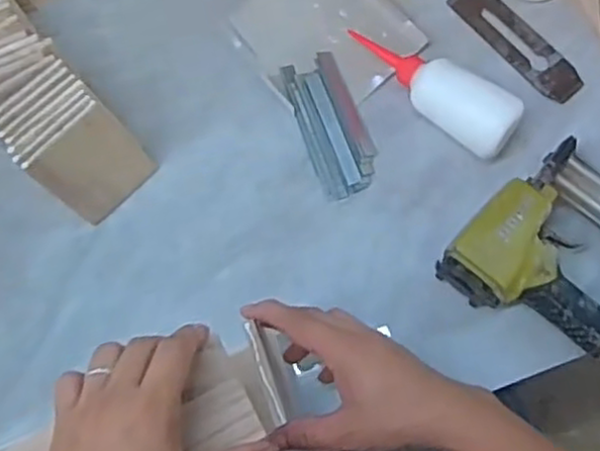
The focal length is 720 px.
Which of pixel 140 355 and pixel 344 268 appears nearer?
pixel 140 355

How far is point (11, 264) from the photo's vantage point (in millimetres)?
665

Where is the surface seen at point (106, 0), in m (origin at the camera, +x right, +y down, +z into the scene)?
(-0.192, -0.226, 0.732)

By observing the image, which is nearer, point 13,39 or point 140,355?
point 140,355

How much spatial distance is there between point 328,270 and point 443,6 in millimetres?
287

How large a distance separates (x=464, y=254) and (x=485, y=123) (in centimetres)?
12.3

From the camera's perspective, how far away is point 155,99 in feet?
2.29

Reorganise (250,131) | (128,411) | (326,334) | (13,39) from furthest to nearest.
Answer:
(250,131), (13,39), (326,334), (128,411)

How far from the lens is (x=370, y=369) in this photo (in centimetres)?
49.0

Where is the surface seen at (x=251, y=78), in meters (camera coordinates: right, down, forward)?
(-0.046, -0.141, 0.688)

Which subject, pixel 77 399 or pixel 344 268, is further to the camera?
pixel 344 268

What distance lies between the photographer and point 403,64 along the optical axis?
2.136 feet

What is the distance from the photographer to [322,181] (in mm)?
658

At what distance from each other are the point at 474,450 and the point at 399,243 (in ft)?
0.70

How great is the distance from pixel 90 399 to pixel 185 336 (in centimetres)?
6.2

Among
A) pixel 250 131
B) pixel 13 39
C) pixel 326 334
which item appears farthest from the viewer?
pixel 250 131

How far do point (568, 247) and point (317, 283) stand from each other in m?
0.22

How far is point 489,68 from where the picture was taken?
669 millimetres

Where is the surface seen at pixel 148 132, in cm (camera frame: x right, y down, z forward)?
(-13.8, -8.8, 69.1)

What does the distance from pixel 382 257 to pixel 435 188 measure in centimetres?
8.3

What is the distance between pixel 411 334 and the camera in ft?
2.07

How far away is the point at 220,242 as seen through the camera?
0.66 meters

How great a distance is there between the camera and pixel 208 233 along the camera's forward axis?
0.66 metres
